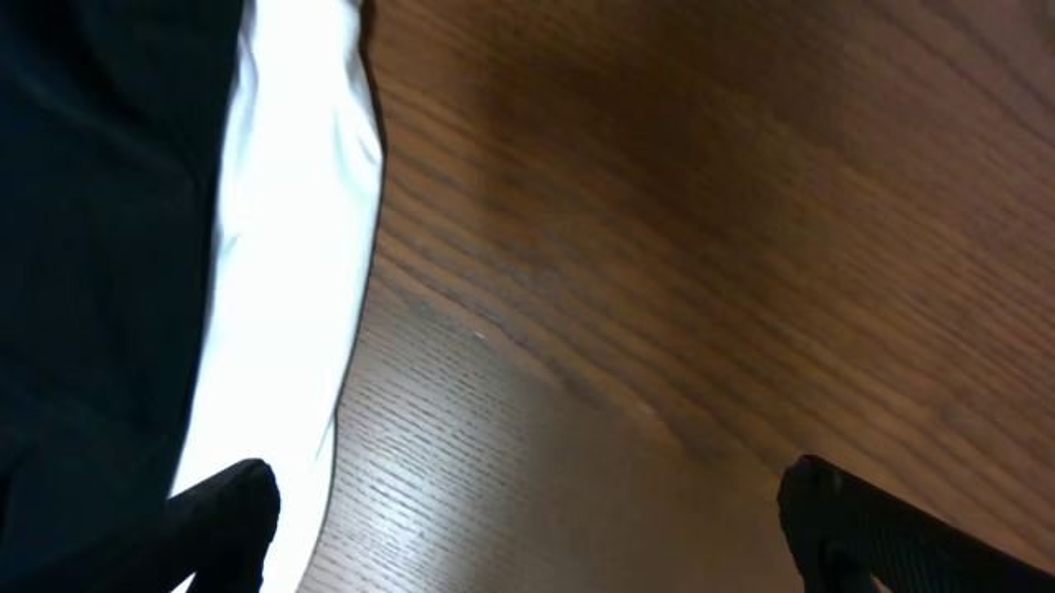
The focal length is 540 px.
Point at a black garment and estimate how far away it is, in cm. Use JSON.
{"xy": [116, 65], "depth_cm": 19.3}
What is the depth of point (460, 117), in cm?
21.9
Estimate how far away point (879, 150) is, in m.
0.225
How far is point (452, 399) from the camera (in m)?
0.232
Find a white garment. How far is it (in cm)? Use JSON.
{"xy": [302, 147], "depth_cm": 20.9}
